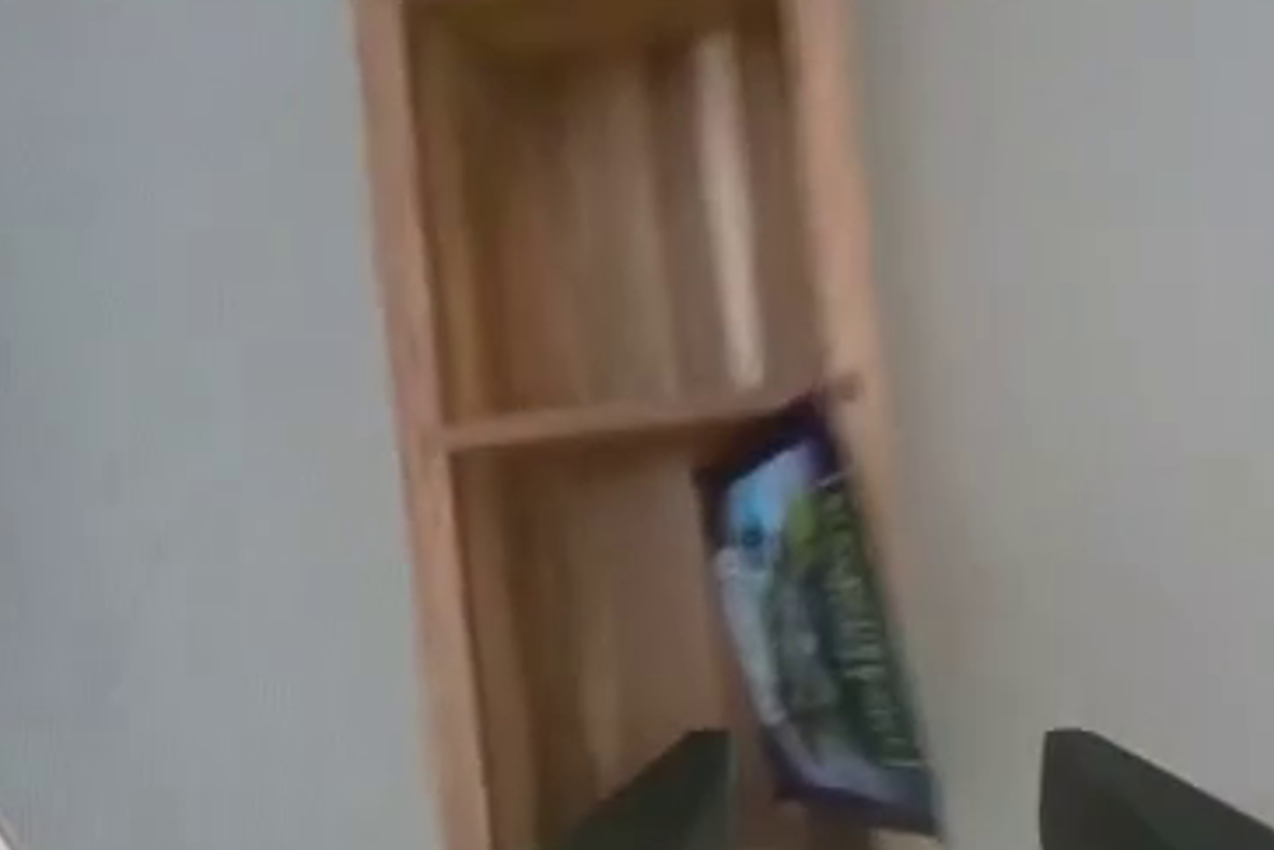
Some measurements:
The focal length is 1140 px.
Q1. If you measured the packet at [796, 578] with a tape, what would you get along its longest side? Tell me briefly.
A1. About 0.063 m.

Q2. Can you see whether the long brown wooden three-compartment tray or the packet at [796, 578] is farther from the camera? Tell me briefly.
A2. the long brown wooden three-compartment tray

